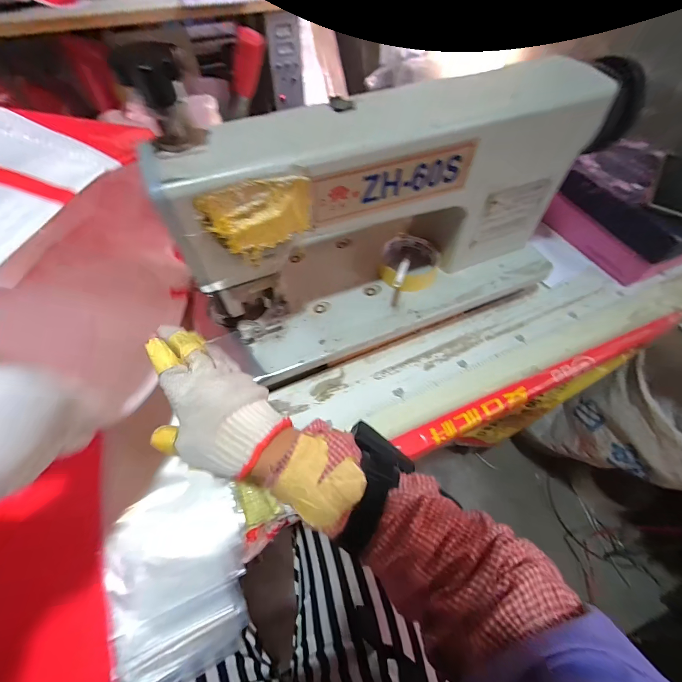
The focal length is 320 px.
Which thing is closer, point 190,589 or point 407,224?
point 190,589

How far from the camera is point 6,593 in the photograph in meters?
0.265

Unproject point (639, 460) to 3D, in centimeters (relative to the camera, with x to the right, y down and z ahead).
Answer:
(62.1, 24.9, 66.4)

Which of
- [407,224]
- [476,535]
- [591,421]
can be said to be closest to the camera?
[476,535]

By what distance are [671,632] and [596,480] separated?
0.349 m

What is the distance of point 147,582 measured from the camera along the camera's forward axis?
280 mm

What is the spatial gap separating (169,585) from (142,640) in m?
0.040

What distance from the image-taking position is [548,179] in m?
0.381

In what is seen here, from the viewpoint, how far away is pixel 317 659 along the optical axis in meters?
0.374

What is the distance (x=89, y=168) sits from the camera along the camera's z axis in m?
0.224

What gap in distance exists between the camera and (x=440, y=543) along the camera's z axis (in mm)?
228

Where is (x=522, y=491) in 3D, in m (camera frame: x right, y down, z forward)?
(0.600, 0.497, 1.057)

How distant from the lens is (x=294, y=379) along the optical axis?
1.363 feet

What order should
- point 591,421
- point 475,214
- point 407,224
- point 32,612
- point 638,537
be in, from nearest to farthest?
point 32,612
point 475,214
point 407,224
point 591,421
point 638,537

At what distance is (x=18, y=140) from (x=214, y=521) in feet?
1.098

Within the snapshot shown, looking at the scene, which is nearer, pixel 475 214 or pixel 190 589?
pixel 190 589

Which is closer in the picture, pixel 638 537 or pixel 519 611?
pixel 519 611

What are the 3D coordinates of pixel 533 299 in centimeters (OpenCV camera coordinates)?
(30.4, -6.6, 50.5)

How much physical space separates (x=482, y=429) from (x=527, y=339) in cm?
41.2

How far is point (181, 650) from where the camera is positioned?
0.272m

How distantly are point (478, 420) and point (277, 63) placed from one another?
1.937 meters

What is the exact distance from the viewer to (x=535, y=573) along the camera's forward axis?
20.8cm

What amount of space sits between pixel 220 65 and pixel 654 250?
2.006 m
